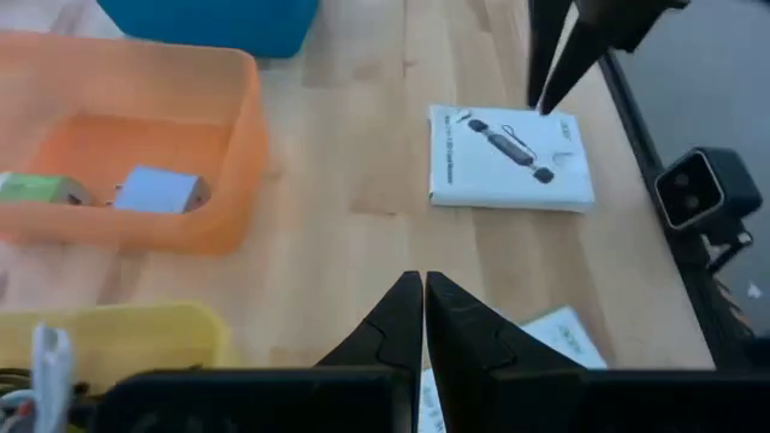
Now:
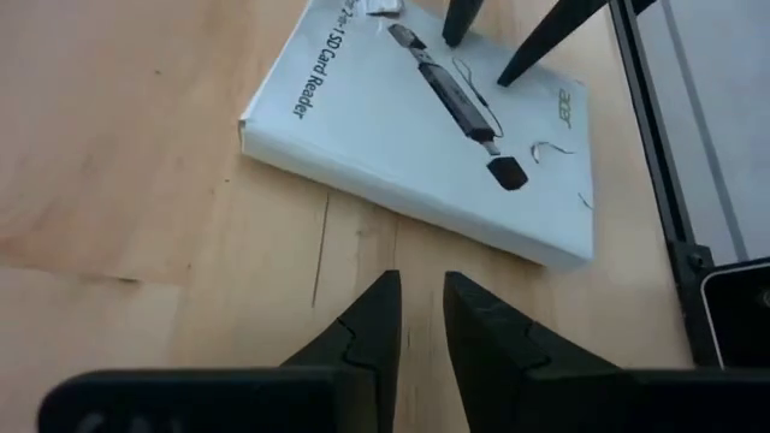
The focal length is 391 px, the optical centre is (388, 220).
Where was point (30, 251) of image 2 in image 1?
[359, 208]
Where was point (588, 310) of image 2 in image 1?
[591, 208]
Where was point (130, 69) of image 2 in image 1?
[368, 143]
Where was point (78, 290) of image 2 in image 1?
[376, 218]
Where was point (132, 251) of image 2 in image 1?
[388, 204]
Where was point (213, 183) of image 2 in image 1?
[408, 177]
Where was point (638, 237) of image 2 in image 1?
[621, 170]
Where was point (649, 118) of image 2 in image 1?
[627, 104]
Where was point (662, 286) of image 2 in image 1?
[640, 193]
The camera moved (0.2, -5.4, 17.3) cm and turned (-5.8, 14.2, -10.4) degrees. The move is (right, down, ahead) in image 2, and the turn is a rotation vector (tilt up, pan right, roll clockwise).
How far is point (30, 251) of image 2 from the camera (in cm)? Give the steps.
In image 1: (359, 208)
Lens distortion: small
Corrected for the turn = (359, 208) rotated by (5.8, -14.2, 10.4) degrees = (264, 152)
Shift in x = 264 - 30 = 234 px
Pixels from centre = 264 - 388 = -124 px
Depth = (focal length × move right - pixels from centre × move ahead) / shift = (391 × 0.2 - (-124) × 17.3) / 234 = (78.2 - (-2145.2)) / 234 = 2223.4 / 234 = 9.5 cm
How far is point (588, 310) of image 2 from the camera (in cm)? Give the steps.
In image 1: (591, 208)
Lens distortion: small
Corrected for the turn = (591, 208) rotated by (5.8, -14.2, 10.4) degrees = (483, 197)
Shift in y = 197 - 310 = -113 px
Pixels from centre = 197 - 220 = -23 px
Depth = (focal length × move down - pixels from centre × move ahead) / shift = (391 × (-5.4) - (-23) × 17.3) / (-113) = (-2111.4 - (-397.9)) / (-113) = -1713.5 / (-113) = 15.2 cm
